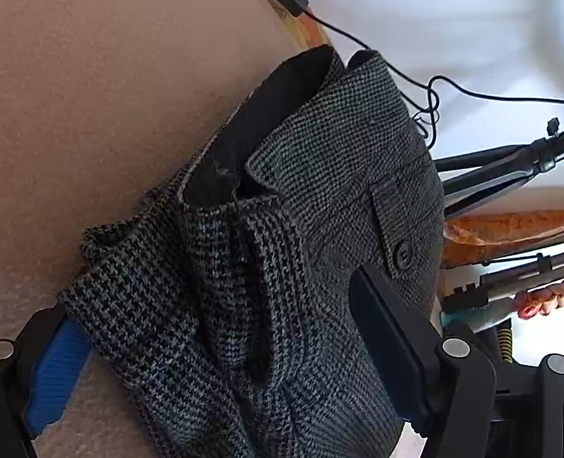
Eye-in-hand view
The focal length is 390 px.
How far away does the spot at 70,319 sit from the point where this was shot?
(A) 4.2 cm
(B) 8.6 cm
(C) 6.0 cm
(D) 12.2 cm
B
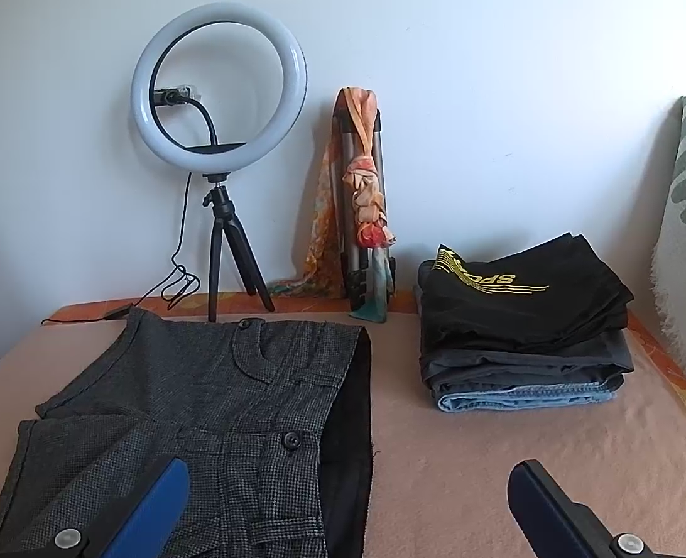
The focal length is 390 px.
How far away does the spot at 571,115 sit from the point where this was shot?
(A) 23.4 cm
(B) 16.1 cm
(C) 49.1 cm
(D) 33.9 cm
C
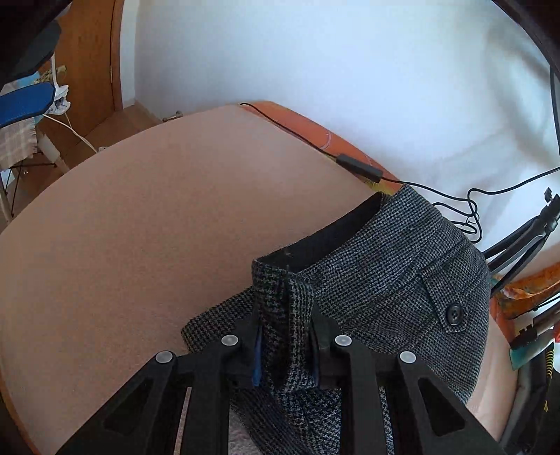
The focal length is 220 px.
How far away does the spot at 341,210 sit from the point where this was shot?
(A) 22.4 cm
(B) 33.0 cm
A
